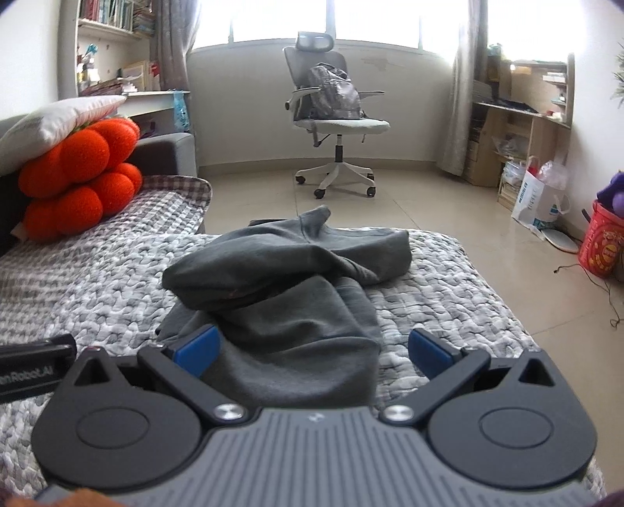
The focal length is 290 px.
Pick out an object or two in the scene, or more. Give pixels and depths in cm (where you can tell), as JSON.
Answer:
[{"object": "office chair", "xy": [351, 126], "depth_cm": 149.2}, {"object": "red basket", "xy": [601, 242]}, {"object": "crumpled grey garment", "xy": [288, 288], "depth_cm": 27.0}]

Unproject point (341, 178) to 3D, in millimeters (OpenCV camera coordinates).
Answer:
(181, -527, 1859)

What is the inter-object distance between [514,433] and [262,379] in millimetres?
173

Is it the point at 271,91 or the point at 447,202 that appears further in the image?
the point at 271,91

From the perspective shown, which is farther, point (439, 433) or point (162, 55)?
point (162, 55)

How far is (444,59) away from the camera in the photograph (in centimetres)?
186.7

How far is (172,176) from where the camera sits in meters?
0.763

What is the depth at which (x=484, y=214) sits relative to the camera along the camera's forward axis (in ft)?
5.267

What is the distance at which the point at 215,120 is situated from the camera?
78.84 inches

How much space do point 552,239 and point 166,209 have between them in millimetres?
1887

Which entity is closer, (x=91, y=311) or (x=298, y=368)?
(x=298, y=368)

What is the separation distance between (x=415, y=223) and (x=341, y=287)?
4.235 ft

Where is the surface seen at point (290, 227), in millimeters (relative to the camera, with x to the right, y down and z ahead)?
(-28, -39, 354)

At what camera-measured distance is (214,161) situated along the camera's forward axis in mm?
2182

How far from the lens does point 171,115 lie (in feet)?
5.223

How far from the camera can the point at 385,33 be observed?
1.798 m

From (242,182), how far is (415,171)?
1427 mm

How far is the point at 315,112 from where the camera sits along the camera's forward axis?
161.0 cm
